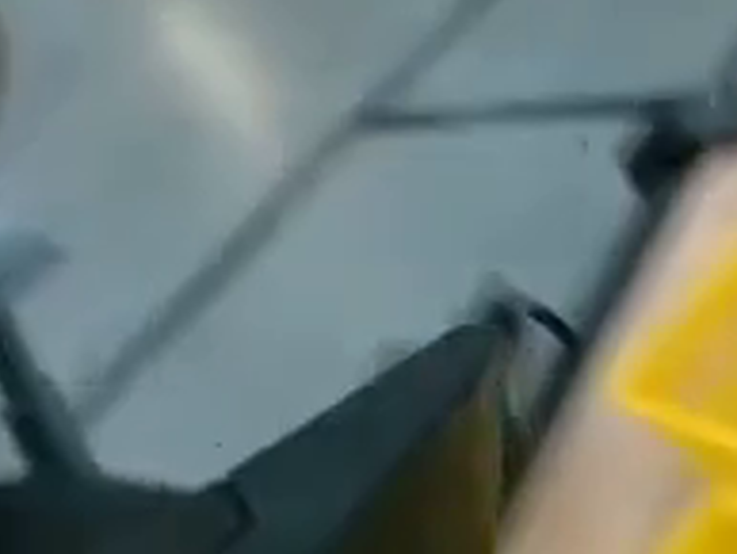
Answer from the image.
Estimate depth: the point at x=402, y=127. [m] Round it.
2.55 metres.
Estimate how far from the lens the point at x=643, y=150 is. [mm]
480 millimetres.
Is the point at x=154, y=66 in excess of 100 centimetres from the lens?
Yes.
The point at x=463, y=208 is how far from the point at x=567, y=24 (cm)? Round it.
64 centimetres.
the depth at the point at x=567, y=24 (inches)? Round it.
103 inches.
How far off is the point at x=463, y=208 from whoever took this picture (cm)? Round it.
219 centimetres.
